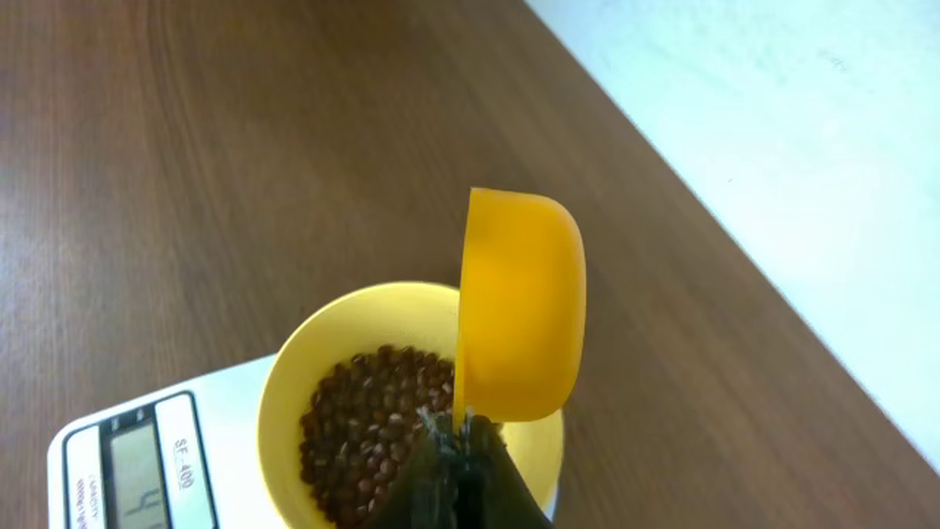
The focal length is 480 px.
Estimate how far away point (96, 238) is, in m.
0.290
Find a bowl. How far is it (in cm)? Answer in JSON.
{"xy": [400, 315], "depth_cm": 23.0}
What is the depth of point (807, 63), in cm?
33.7
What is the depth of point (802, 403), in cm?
33.4
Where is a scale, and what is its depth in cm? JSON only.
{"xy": [154, 469], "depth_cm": 21.2}
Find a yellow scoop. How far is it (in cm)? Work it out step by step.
Position in the image: (523, 287)
Endpoints: (516, 421), (528, 195)
Span in pixels = √((528 − 516)² + (421 − 195)²) = 226 px
True span ≈ 5.9 cm
Depth = focal length × true span ÷ span in pixels = 480 × 5.9 ÷ 226 = 12.5 cm
